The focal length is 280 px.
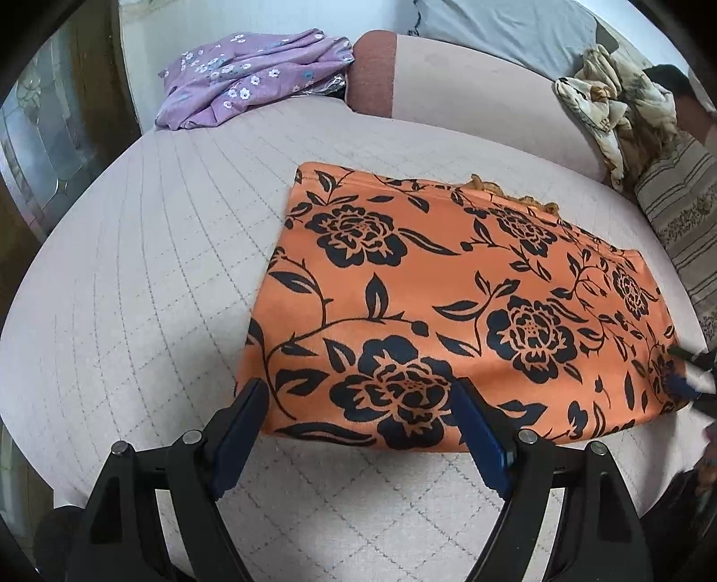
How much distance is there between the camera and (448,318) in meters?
0.17

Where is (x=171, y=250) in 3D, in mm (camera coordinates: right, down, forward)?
(-176, -54, 216)

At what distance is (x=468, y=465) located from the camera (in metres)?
0.14

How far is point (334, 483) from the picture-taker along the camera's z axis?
129 mm

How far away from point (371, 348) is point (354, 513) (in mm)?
97

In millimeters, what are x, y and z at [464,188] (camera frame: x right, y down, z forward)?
(120, -132, 272)

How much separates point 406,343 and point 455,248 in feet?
0.31

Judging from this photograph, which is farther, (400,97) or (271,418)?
(400,97)

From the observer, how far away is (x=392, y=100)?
46.2 cm

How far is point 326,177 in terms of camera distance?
238 millimetres

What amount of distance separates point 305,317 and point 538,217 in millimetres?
299

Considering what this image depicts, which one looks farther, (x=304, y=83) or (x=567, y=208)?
(x=304, y=83)

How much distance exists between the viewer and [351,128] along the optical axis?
410 millimetres

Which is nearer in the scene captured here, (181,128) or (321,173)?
(321,173)

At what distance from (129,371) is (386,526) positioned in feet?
0.65

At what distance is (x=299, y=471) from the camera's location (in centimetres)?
13.1

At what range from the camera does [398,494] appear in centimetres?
12.7
